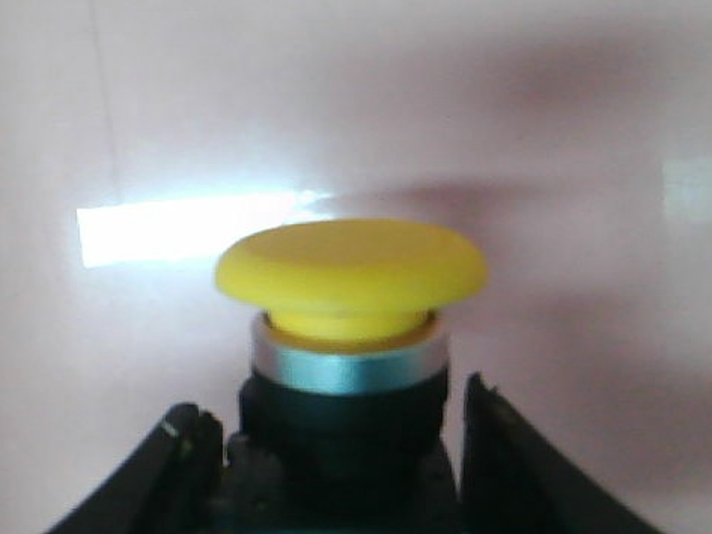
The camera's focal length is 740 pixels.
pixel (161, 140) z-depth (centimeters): 17.0
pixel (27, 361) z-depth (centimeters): 17.8
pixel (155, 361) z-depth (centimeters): 17.8
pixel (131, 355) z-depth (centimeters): 17.8
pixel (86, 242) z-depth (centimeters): 17.4
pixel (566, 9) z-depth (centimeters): 16.4
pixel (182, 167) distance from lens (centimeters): 17.1
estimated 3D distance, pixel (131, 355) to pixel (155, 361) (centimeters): 0.6
